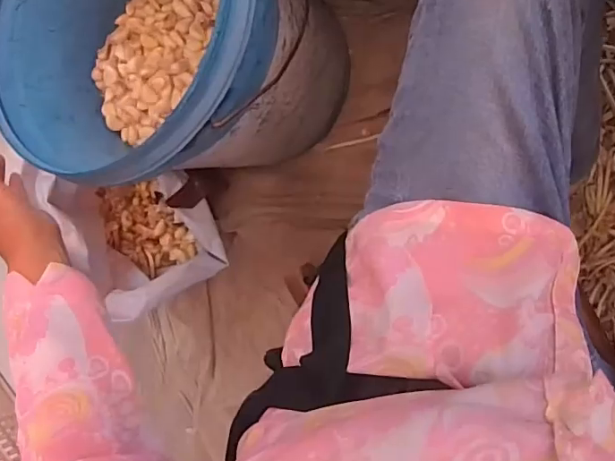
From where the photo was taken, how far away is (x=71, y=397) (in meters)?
0.33

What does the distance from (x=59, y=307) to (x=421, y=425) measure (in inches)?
10.15

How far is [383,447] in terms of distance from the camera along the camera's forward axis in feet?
0.71

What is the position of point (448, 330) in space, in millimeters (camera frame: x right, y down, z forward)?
(83, 58, 310)

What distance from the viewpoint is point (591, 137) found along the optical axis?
0.49 m

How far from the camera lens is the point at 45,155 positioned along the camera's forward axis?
49.3 centimetres

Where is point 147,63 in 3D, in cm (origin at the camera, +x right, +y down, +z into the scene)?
(-18.7, -19.8, 61.2)

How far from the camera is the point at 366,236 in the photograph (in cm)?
39.4

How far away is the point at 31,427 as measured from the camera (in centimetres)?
31.7

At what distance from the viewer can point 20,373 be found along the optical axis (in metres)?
0.34

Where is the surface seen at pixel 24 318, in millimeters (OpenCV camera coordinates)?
(-193, 64, 342)

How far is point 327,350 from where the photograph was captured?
34.5 centimetres

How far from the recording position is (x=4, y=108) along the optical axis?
487mm
